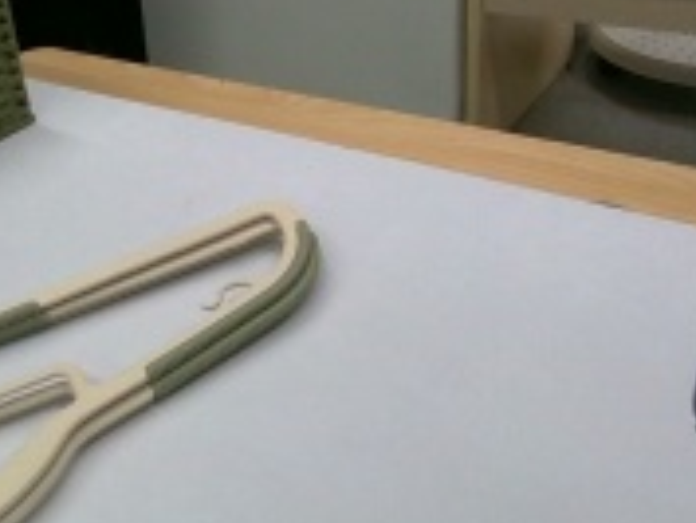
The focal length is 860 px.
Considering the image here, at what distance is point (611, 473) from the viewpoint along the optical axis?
31.3 cm

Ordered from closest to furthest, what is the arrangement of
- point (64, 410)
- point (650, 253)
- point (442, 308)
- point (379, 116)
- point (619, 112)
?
1. point (64, 410)
2. point (442, 308)
3. point (650, 253)
4. point (379, 116)
5. point (619, 112)

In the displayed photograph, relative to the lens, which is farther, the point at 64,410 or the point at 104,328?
the point at 104,328

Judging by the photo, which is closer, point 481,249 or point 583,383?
point 583,383

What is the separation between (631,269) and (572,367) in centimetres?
7.6

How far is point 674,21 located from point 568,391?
123.3cm

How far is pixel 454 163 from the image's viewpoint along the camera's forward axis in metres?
0.534

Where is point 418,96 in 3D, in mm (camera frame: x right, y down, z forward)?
(133, -323, 1682)

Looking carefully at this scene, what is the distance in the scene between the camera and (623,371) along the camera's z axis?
35.4 centimetres

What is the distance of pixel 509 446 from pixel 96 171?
31.0 cm

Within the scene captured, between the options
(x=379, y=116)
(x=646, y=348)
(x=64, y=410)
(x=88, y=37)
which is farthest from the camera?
(x=88, y=37)

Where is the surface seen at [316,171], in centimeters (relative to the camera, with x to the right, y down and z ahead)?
(-2.0, -5.3, 49.9)

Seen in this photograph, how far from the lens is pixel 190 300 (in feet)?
1.319

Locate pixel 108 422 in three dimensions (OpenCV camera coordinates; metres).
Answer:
(-0.095, 0.064, 0.333)

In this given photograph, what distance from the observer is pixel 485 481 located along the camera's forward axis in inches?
12.23

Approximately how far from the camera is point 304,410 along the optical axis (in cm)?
34.1

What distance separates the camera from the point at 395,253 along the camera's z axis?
1.403 ft

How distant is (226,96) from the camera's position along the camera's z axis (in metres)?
0.638

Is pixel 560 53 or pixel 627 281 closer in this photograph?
pixel 627 281

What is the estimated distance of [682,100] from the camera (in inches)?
75.21

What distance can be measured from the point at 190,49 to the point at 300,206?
59.76 inches

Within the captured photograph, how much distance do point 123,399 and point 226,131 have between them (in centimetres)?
25.3

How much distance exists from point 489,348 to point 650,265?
96 millimetres
